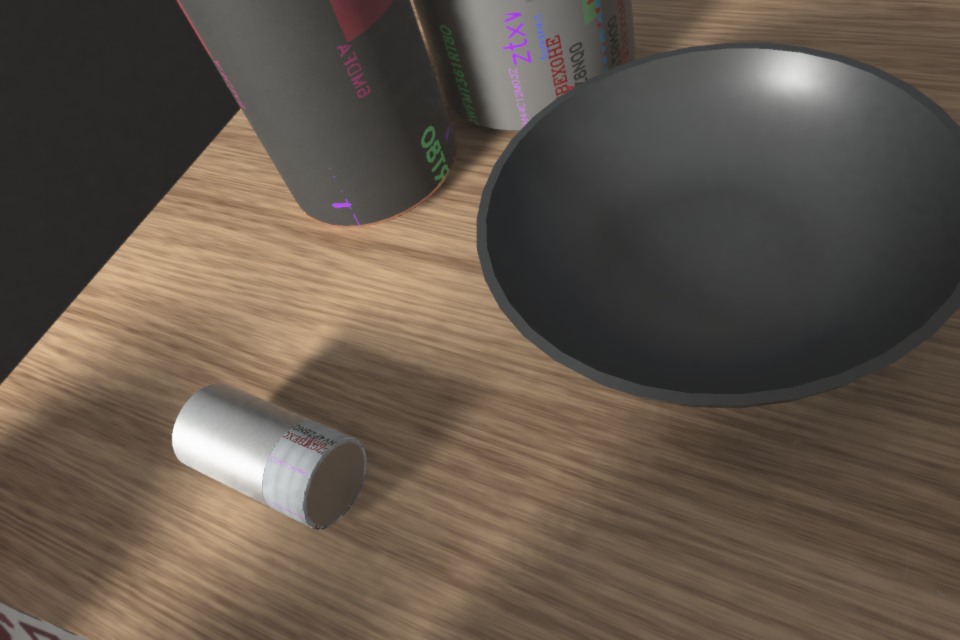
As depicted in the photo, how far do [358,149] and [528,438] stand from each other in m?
0.11

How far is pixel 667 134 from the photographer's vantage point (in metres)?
0.26

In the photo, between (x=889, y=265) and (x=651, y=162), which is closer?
(x=889, y=265)

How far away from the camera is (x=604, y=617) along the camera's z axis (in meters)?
0.19

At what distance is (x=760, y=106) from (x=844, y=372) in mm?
112

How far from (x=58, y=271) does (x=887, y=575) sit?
46.7cm

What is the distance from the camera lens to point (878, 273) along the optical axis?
21.3 cm

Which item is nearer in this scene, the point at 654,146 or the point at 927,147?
the point at 927,147

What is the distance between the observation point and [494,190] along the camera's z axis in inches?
9.31

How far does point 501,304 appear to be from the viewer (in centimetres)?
20.9

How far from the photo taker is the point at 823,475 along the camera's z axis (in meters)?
0.19

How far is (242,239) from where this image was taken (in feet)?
0.98

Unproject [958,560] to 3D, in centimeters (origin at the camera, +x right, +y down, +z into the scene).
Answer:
(10.8, 5.4, 17.5)

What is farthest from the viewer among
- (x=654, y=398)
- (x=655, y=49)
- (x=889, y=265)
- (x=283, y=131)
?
(x=655, y=49)

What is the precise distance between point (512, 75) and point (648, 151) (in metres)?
0.05

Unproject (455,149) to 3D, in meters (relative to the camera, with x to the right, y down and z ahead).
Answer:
(-0.009, -0.064, 0.290)

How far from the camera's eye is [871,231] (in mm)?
223

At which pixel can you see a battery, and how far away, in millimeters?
(270,454), 205 millimeters
